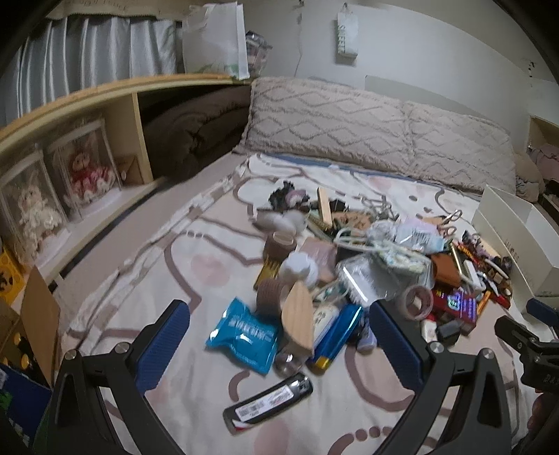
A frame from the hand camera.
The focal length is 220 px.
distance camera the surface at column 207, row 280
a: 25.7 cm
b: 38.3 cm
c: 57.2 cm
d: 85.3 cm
a
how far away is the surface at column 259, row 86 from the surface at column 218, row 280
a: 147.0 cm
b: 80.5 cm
b
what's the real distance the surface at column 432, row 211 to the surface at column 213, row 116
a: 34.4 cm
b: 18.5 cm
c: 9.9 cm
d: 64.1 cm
d
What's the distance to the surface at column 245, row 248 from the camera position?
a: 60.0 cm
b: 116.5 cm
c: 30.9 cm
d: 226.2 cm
c
